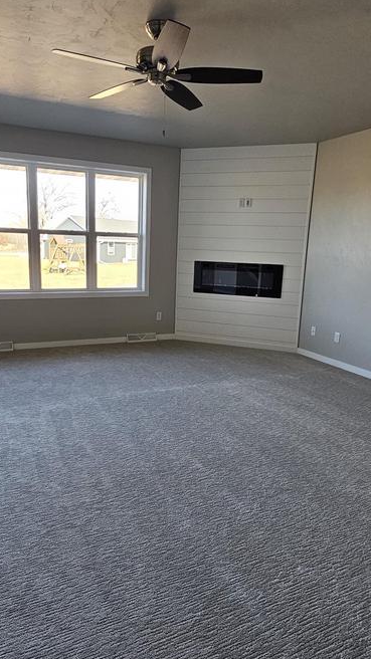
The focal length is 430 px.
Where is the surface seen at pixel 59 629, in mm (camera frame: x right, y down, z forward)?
(-474, 1129, 1584)

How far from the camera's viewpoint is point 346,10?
2426mm

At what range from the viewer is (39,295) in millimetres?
5458

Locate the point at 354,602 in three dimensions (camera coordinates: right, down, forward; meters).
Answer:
(0.69, 1.13, 1.79)

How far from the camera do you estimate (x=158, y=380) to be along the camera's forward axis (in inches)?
175

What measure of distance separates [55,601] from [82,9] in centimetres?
306

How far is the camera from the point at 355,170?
196 inches

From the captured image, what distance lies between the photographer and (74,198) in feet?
18.0

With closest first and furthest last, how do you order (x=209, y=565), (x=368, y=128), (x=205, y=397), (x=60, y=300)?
(x=209, y=565) < (x=205, y=397) < (x=368, y=128) < (x=60, y=300)

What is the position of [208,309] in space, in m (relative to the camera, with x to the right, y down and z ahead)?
(0.33, -0.28, 6.25)

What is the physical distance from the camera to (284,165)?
5619 mm

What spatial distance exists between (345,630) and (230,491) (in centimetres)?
95

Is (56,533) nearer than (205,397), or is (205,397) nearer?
(56,533)

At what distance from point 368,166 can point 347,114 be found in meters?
0.75

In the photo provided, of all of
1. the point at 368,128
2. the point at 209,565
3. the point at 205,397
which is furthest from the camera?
the point at 368,128

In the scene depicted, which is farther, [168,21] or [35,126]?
[35,126]

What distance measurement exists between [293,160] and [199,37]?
3.07 meters

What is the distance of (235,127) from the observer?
4838mm

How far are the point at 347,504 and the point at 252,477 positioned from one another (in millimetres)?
551

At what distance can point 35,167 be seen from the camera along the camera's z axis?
519 cm

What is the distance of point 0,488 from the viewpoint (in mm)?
2444

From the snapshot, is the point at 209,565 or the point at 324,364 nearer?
the point at 209,565

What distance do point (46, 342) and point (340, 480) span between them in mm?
4128
